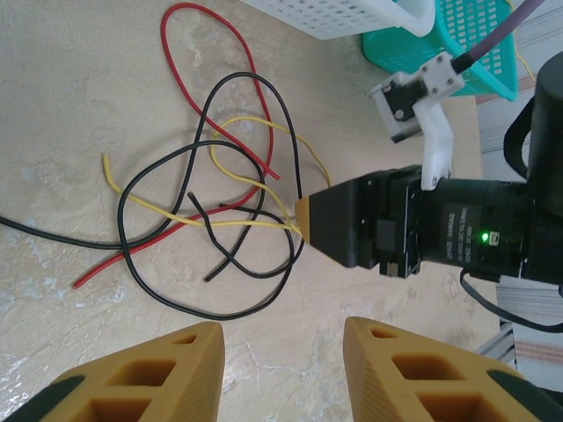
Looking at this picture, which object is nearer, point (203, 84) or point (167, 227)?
point (167, 227)

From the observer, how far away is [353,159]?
38.3cm

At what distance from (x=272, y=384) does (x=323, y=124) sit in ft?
0.816

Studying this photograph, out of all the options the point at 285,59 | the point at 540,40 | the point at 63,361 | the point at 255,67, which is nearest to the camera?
the point at 63,361

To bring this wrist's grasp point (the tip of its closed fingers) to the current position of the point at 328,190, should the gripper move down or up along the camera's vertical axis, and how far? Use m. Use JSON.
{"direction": "up", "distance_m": 0.046}

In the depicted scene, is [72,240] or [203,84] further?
[203,84]

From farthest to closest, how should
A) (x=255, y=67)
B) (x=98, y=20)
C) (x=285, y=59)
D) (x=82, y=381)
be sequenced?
(x=285, y=59) → (x=255, y=67) → (x=98, y=20) → (x=82, y=381)

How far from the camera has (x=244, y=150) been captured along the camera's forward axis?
27.8 cm

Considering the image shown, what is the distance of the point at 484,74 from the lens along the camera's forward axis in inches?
15.22

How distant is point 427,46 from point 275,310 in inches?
11.89

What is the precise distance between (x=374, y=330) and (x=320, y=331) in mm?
257

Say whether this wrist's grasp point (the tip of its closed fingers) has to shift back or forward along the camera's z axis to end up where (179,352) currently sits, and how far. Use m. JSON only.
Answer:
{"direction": "back", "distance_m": 0.021}

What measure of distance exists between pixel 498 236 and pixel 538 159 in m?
0.051

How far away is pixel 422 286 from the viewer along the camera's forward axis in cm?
46.0

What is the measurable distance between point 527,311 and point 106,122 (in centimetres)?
79.2

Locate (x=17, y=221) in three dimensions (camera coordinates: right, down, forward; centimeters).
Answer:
(-13.8, 0.7, 17.9)

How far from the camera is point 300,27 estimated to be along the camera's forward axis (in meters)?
0.326

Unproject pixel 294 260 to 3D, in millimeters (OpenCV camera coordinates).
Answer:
(14, 46, 305)

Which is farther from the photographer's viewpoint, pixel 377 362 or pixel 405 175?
pixel 405 175

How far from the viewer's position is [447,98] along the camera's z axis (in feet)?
1.906

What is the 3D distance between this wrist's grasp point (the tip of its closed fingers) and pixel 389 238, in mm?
128

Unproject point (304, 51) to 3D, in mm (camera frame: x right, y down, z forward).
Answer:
(27, -159, 346)

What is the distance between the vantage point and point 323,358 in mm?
322

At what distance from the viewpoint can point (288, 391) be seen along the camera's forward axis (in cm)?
29.0

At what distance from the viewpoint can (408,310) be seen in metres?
0.430

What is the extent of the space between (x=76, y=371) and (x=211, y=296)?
187 millimetres

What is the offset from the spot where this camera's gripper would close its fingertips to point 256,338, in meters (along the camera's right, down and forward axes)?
(-0.018, 0.070, 0.180)
